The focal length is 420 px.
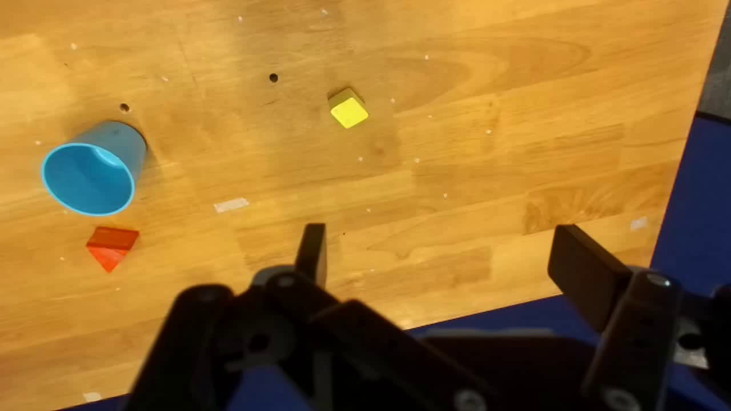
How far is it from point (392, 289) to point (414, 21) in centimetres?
36.2

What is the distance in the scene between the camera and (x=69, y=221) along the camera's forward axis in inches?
19.19

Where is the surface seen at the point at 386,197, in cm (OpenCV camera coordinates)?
(2.6, -1.2, 52.9)

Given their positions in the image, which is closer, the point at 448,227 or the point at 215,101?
the point at 215,101

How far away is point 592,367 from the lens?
2.95 inches

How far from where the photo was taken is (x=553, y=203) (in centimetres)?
57.1

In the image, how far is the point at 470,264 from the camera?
608mm

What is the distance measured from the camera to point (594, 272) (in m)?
0.13

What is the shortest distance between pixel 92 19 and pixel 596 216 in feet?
2.11

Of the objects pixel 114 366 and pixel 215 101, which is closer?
pixel 215 101

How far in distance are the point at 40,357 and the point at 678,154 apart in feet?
3.01

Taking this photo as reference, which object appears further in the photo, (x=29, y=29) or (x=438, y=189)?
(x=438, y=189)

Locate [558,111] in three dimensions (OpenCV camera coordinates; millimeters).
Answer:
(228, -114, 498)

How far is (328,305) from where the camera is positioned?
0.10 meters

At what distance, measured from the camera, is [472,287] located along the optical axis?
63.4 centimetres

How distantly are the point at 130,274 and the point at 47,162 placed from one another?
18.9 cm

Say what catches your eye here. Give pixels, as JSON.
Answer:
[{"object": "cup", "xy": [108, 165]}]

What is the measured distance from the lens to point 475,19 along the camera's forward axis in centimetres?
43.1
